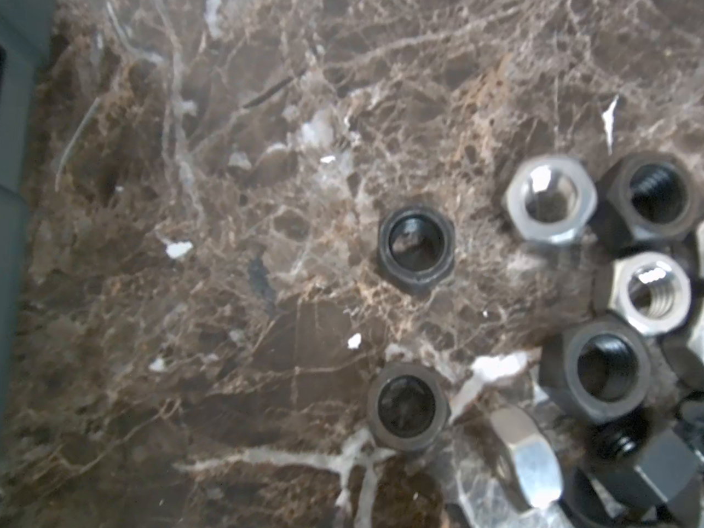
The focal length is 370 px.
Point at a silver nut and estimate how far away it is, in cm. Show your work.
Location: (644, 284)
Edge pixels: (628, 323), (663, 254)
Size in the image = √((663 − 628)² + (323 − 254)²) = 77 px
Real size ≈ 2.1 cm
Distance = focal length × real size ÷ size in the image = 370 × 2.1 ÷ 77 = 10.1 cm
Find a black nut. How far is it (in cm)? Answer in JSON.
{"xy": [593, 375], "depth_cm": 10.2}
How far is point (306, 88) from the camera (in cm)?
11.3
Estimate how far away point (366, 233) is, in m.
0.11
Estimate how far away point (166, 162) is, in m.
0.11
